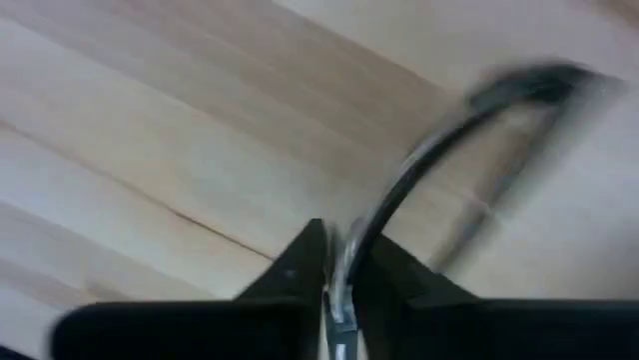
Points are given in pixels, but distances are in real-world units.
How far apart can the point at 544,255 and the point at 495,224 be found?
0.077 feet

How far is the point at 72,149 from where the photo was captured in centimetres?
13.3

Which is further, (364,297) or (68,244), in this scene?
(68,244)

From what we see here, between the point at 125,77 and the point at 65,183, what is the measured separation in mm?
64

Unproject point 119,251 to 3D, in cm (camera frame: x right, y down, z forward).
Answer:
(-9.7, 3.6, 15.8)

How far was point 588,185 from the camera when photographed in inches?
4.16

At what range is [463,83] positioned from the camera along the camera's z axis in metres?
0.097

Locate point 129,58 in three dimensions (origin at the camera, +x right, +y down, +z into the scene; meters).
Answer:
(-0.064, -0.041, 0.110)

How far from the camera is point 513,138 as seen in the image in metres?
0.101

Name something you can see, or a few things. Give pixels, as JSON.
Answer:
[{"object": "black-framed glasses", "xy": [438, 140]}]

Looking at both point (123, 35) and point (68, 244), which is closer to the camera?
point (123, 35)

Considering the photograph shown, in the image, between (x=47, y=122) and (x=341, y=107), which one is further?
(x=47, y=122)

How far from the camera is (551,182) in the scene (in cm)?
10.7

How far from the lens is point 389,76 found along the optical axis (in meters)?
0.100

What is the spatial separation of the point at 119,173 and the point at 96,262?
0.202 feet

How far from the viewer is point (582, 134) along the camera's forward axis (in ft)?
0.324

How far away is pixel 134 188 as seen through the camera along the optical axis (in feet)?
0.451

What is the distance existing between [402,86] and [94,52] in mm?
105
